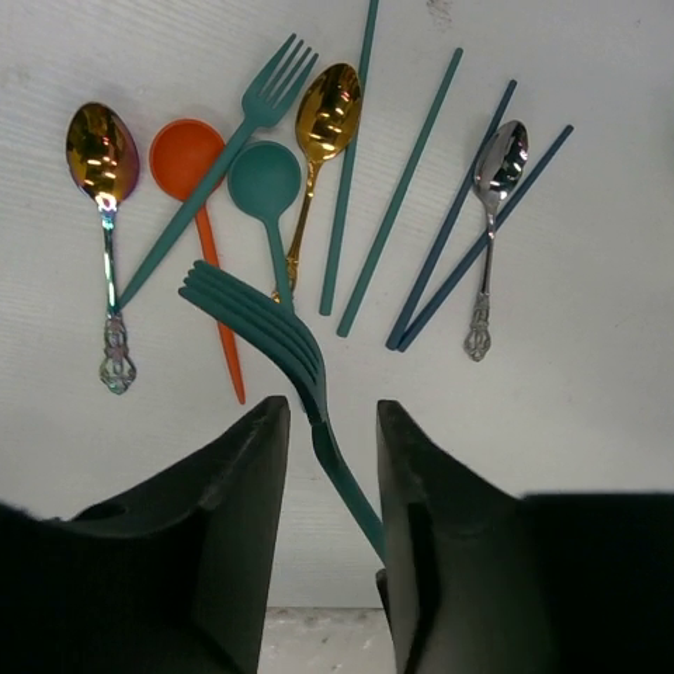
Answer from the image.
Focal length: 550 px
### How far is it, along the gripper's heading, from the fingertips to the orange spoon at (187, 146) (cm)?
roughly 17.6 cm

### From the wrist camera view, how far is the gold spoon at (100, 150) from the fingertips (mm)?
roughly 200 mm

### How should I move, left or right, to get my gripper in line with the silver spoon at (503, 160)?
right

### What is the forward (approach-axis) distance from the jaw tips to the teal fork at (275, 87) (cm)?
roughly 21.3 cm

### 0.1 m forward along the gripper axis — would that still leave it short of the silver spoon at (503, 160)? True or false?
true

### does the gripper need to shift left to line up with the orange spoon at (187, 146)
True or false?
true

